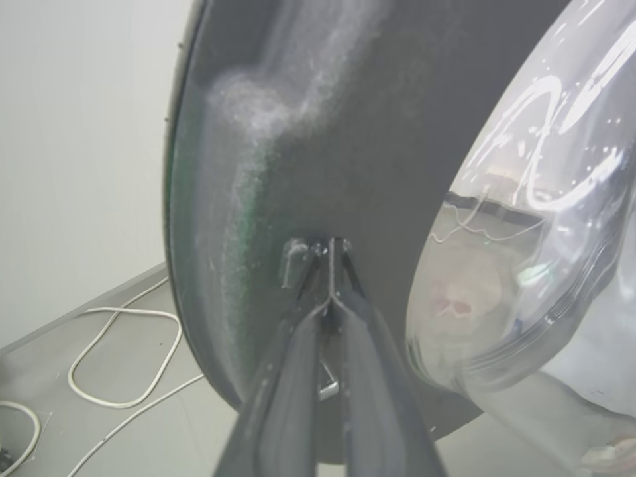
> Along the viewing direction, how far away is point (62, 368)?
Maybe 0.745 m.
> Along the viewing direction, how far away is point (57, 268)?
Maybe 0.795 m.
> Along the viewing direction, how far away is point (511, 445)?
Maybe 0.527 m.
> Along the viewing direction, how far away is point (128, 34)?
Maybe 0.672 m.
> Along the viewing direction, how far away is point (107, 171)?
Maybe 0.774 m.
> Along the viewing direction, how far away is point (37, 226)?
Maybe 0.732 m.
